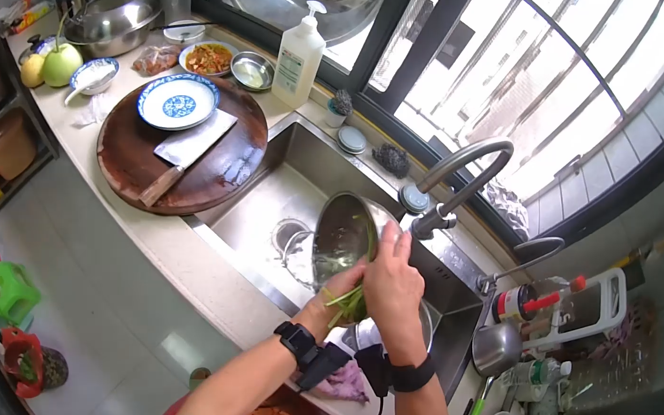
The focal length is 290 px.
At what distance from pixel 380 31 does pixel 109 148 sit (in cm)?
63.0

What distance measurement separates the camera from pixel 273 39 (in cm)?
75.5

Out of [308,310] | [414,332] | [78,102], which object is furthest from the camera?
[78,102]

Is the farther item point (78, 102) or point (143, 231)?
point (78, 102)

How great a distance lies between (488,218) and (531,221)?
0.817 ft

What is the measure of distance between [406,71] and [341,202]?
36.3cm

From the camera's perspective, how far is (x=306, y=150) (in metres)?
0.794

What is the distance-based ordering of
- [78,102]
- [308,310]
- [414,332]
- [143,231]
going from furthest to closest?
[78,102]
[143,231]
[308,310]
[414,332]

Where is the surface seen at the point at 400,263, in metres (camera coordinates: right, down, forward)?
(0.088, 0.069, 0.357)

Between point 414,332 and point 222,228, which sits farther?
point 222,228

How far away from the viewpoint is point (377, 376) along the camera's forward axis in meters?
0.341

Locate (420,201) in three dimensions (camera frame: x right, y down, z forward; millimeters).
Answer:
(225, -16, 722)

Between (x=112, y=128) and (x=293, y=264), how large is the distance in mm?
499

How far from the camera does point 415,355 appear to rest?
0.308 meters

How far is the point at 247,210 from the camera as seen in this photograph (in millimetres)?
763

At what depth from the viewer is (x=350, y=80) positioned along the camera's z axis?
693 millimetres

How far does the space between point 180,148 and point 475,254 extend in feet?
2.527

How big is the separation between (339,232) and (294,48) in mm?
414

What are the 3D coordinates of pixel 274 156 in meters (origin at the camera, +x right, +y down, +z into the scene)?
(-0.161, -0.145, 0.813)

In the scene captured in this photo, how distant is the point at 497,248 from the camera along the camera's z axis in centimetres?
72.5

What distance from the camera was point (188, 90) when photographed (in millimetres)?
583

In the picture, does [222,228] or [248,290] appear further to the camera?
[222,228]

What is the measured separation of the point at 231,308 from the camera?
1.530 feet
